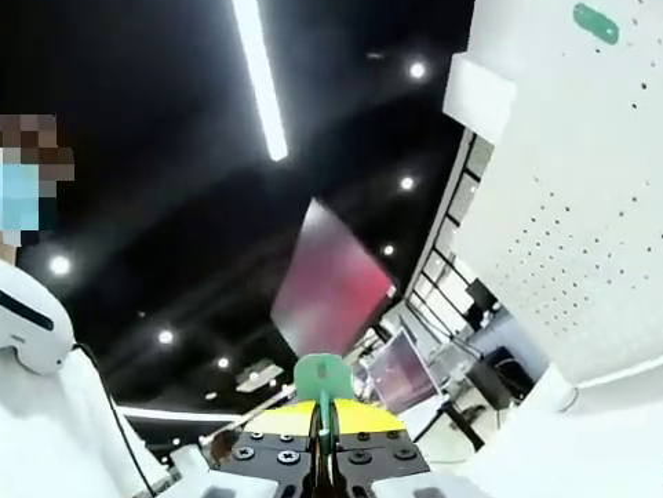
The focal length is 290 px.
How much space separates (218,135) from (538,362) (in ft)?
10.176

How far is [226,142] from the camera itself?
2.033m

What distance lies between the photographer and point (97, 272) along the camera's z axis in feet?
6.378

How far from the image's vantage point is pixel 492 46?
194.2cm

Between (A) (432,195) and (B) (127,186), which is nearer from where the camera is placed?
(B) (127,186)

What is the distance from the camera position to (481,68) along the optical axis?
6.614 ft

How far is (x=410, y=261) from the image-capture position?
215.07 inches

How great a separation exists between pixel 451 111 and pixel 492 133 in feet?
1.725

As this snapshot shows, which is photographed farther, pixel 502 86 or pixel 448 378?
pixel 448 378

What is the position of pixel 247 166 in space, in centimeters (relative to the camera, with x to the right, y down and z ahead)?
(-69.3, -69.5, 228.8)

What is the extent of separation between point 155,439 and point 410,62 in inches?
272.33

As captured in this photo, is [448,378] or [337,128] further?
[448,378]

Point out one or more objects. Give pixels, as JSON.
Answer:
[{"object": "green plate", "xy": [596, 21]}, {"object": "pegboard", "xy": [623, 173]}]

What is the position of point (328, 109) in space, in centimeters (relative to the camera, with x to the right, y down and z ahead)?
(-1.9, -123.0, 236.3)

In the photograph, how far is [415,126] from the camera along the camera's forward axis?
3072 millimetres

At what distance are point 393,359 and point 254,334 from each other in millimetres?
3488

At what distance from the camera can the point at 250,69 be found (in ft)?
4.661

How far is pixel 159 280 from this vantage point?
2.439 m
